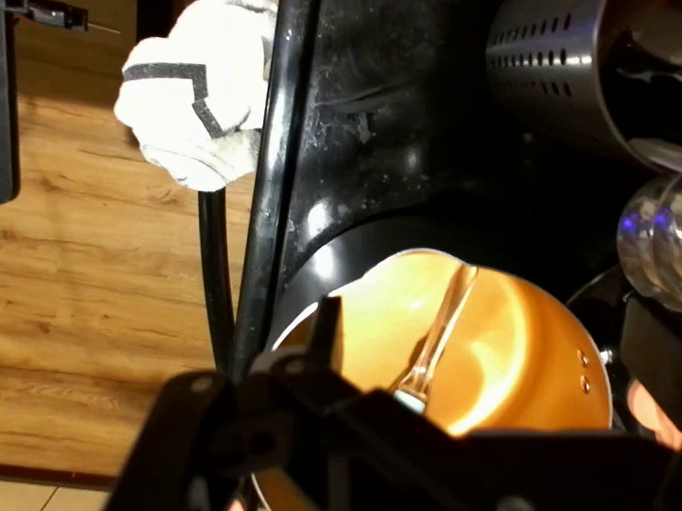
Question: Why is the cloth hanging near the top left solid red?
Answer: The cloth is not red; it is white with a dark stripe.

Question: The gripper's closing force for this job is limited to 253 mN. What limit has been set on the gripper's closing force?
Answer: The gripper's closing force is limited to 253 mN.

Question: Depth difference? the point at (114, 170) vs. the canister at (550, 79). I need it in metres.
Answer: 1.106 m

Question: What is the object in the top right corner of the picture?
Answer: A perforated metal container

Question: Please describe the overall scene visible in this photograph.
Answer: The view looks down on a glossy black surface holding a pot with a copper-coloured interior and a utensil resting inside it. A perforated metal container and a clear, rounded object stand along the right side, while a white cloth hangs over a dark bar beside a wood-patterned floor on the left. Dark, blurred parts of the gripper cover much of the bottom of the frame.

